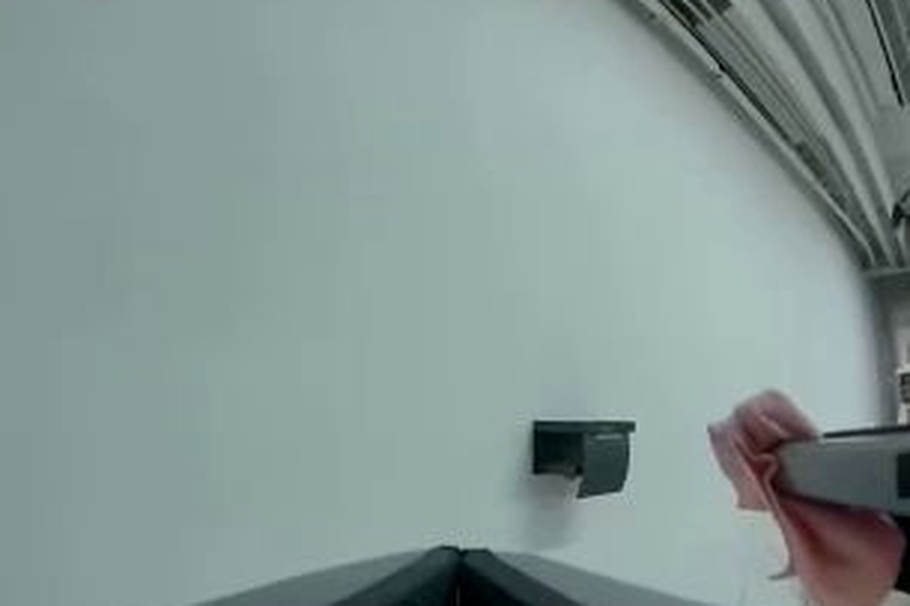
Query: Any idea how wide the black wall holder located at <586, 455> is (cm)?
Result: My estimate is 17.7 centimeters.
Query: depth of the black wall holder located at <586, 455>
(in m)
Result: Depth: 0.734 meters.
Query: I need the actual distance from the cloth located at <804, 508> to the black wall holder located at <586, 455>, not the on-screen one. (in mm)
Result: Somewhere around 587 millimeters.
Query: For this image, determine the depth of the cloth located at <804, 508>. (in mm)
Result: I'd say 166 millimeters.
